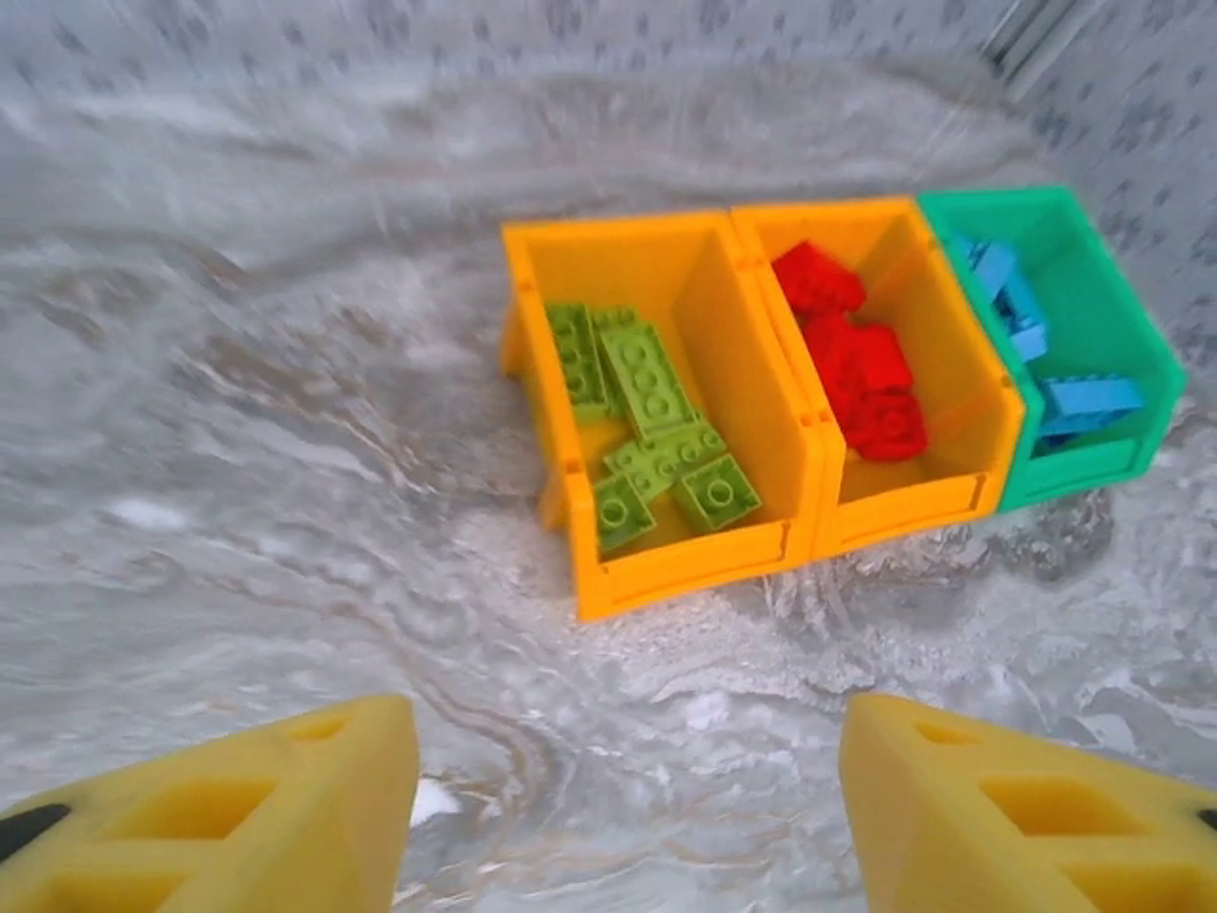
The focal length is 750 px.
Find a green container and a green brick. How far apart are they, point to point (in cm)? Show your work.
Green container: at (1100, 331), depth ≈ 44.9 cm
Green brick: at (715, 495), depth ≈ 38.6 cm
Offset in the image plane ≈ 26.1 cm
Depth offset = 44.9 - 38.6 = 6.3 cm
Distance = sqrt(offset in the image plane^2 + depth offset^2) = sqrt(26.1^2 + 6.3^2) = 26.8 cm
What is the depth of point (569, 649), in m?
0.355
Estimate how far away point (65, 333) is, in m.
0.357
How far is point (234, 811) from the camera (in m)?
0.072
